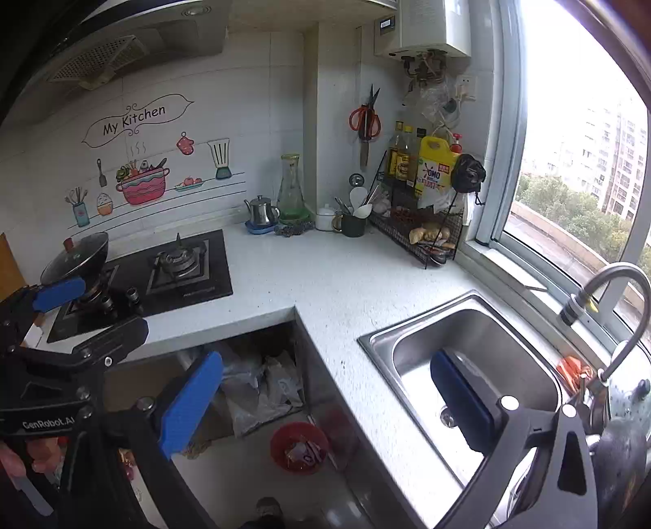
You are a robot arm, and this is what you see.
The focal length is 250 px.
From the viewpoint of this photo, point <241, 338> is 33.9 inches away.
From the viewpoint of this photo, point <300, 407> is 39.4 inches away.
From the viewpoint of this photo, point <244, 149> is 31.4 inches away.
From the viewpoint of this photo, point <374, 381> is 16.4 inches away.
